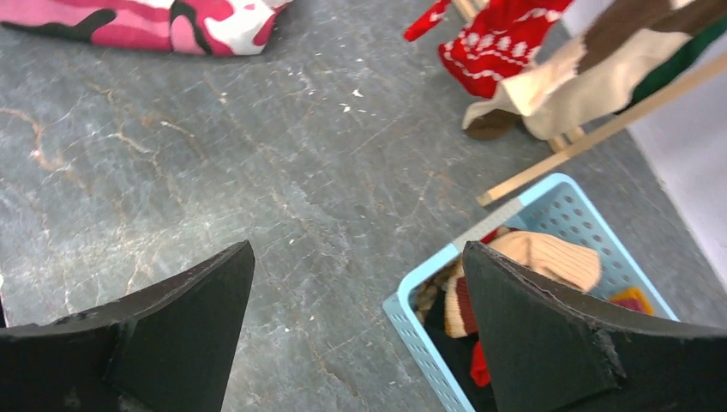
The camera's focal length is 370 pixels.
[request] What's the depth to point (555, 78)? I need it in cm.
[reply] about 28 centimetres
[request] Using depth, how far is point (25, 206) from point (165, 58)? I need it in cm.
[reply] about 18 centimetres
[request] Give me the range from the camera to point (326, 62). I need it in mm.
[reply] about 420 millimetres
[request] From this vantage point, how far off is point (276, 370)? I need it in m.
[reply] about 0.31 metres
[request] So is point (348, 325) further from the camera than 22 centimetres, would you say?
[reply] yes
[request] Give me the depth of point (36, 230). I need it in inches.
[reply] about 12 inches
